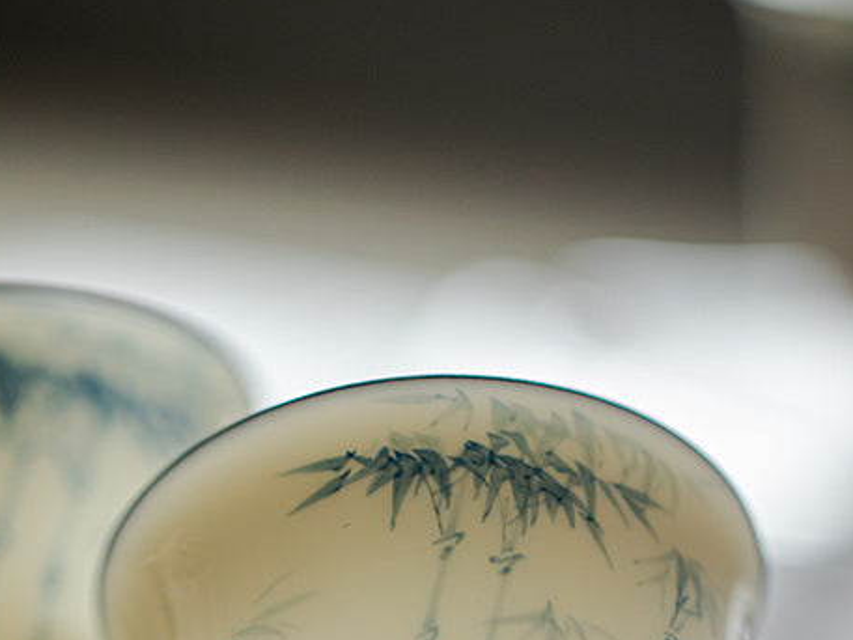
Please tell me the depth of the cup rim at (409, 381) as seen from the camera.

310 mm.

